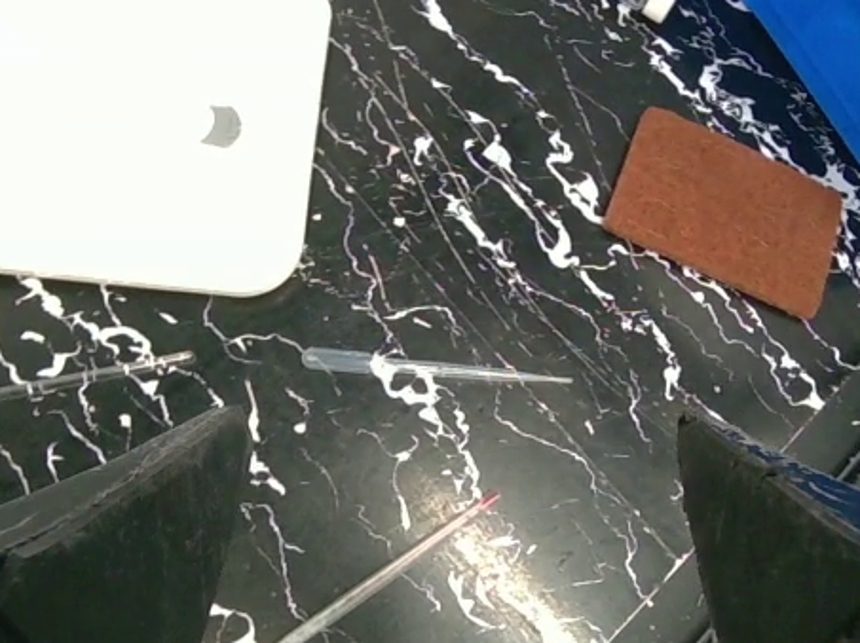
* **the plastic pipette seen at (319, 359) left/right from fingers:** Left: 8.1 centimetres.
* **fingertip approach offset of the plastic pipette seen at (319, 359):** 17.1 centimetres.
